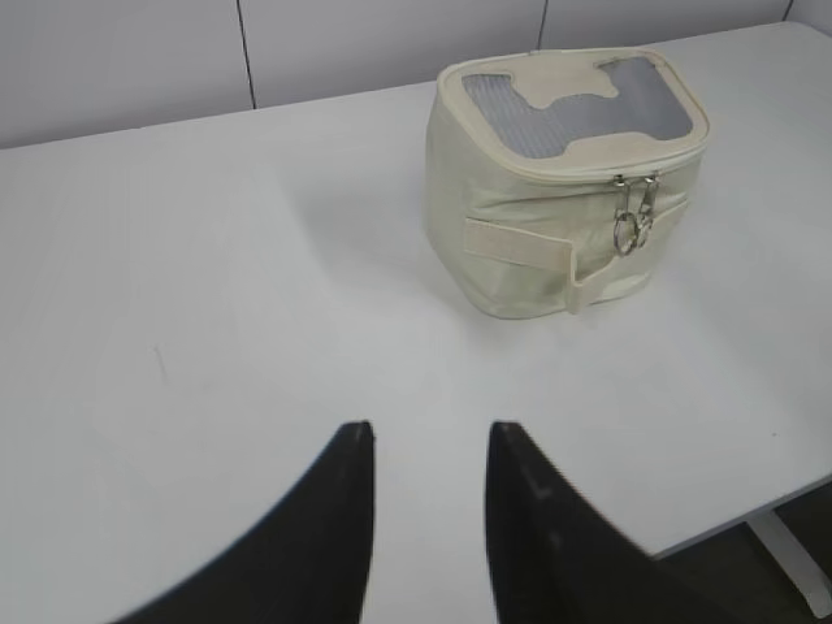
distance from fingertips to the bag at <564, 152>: 31.1 centimetres
